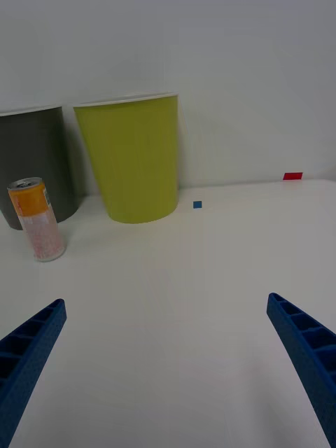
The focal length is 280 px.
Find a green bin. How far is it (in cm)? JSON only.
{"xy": [133, 158], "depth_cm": 48.0}
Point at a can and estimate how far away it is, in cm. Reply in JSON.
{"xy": [37, 218], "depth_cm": 42.5}
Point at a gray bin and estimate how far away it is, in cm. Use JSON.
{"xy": [36, 161], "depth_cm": 51.3}
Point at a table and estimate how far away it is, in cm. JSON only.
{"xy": [209, 293], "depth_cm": 35.9}
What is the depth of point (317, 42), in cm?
52.7
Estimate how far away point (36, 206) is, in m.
0.418
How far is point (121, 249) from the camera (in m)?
0.476
